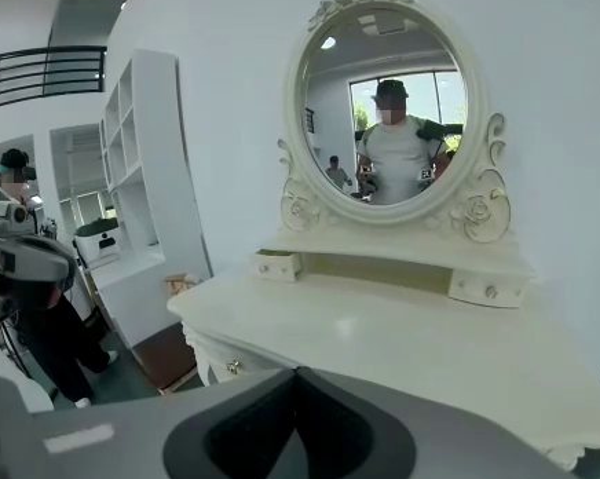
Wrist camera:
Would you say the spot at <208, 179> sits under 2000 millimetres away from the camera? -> Yes.
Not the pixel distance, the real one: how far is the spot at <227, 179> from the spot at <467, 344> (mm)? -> 1012 millimetres.
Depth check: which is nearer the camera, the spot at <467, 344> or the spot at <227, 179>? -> The spot at <467, 344>.
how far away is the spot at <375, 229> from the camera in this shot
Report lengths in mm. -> 584 millimetres.
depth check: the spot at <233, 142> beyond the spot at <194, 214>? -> No.
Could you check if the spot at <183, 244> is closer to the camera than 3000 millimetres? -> Yes.
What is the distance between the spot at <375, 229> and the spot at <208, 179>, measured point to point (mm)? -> 861 millimetres.
